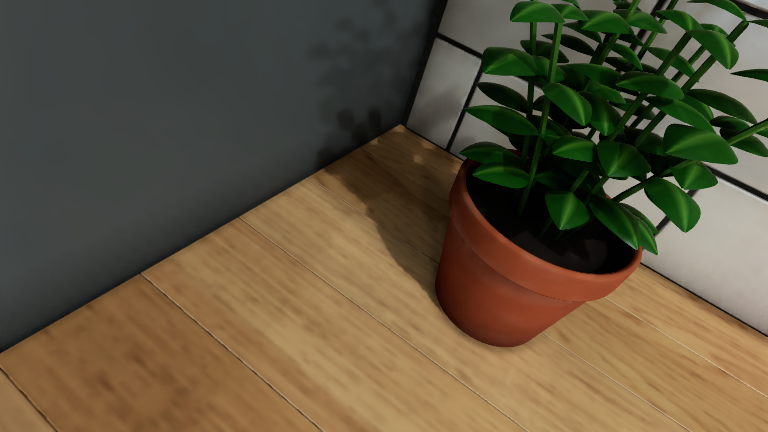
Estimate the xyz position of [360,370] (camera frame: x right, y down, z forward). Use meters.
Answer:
(-0.014, 0.091, 0.262)

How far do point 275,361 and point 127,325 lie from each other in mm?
83

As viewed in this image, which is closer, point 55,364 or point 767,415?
point 55,364

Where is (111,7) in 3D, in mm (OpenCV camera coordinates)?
(-107, -82, 175)

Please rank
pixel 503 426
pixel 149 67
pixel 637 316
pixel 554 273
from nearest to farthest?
1. pixel 149 67
2. pixel 554 273
3. pixel 503 426
4. pixel 637 316

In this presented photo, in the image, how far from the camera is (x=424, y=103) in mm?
459

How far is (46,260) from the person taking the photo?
0.21m

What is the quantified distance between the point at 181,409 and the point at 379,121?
31.1 centimetres

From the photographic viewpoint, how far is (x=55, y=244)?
21.3 cm

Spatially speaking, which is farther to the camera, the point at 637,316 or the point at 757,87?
the point at 637,316

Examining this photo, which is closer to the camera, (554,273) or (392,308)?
(554,273)

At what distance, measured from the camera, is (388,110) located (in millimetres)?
451

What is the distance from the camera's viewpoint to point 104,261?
9.63 inches

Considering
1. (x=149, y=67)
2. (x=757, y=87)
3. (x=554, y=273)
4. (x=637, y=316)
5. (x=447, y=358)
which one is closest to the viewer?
(x=149, y=67)

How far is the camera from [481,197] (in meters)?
0.28

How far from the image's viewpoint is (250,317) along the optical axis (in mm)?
269

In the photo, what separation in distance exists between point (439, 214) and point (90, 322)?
0.864ft

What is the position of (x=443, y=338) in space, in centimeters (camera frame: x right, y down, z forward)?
(3.9, 8.1, 29.4)

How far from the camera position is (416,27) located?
402 mm

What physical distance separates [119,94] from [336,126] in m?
0.20

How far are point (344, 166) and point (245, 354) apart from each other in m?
0.20

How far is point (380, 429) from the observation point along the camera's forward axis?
0.785 feet

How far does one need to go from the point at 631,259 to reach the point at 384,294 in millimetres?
154
